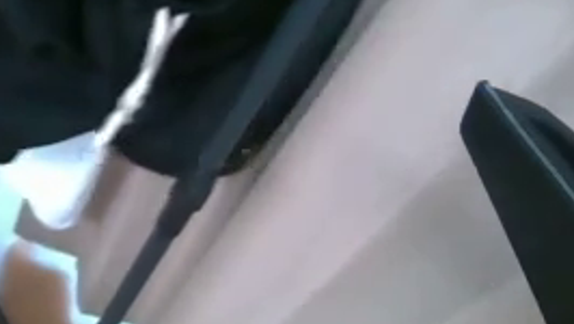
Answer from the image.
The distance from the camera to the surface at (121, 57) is 59.4 cm.
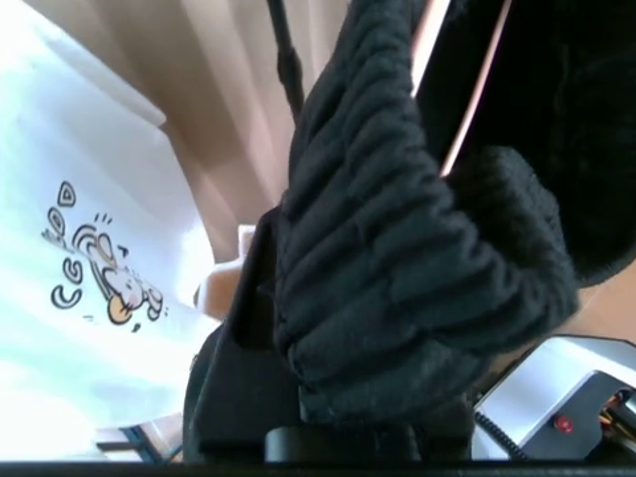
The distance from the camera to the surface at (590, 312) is 123.6 cm.
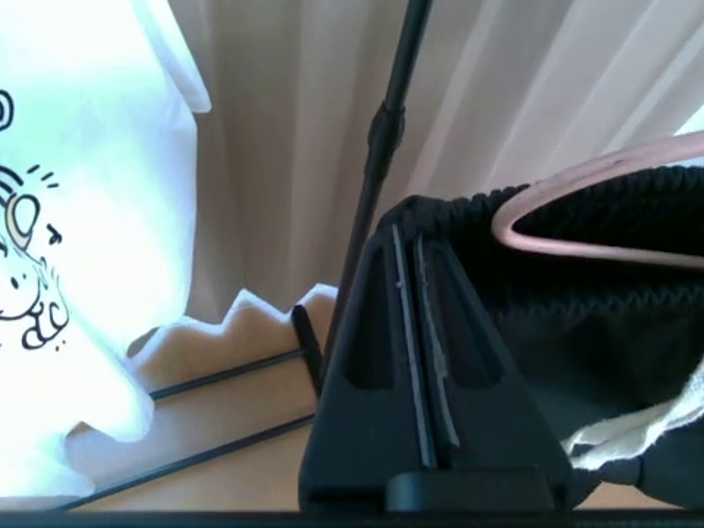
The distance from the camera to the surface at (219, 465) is 111.0 cm.
